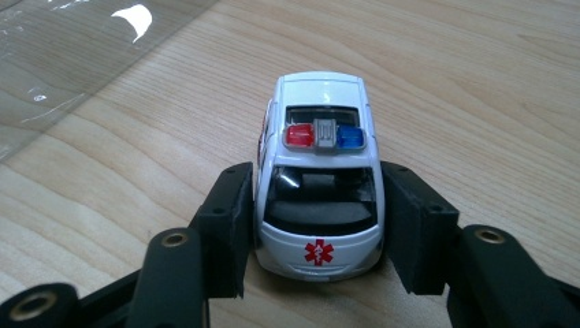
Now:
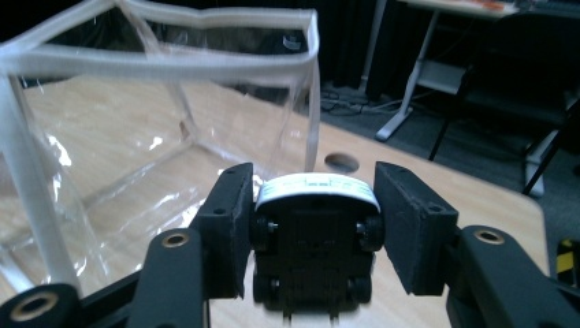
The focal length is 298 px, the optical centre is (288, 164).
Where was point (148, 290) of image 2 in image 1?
on the gripper
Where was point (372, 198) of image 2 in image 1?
moved
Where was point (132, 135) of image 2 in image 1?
out of view
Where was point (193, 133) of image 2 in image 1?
out of view
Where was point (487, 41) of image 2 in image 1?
out of view
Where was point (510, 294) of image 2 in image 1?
on the gripper
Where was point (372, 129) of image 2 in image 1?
out of view
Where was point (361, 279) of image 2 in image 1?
moved
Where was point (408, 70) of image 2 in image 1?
out of view
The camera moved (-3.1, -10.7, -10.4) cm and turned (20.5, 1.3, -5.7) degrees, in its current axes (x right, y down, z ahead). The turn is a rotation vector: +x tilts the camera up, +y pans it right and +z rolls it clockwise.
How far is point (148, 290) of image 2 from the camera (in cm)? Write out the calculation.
Match in image 1: it moves with the camera, so can't triangulate
Depth by eye ~ 5.2 cm
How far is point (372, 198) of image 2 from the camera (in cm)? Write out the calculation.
Match in image 1: it moved, so can't triangulate
Depth by eye ~ 9.3 cm
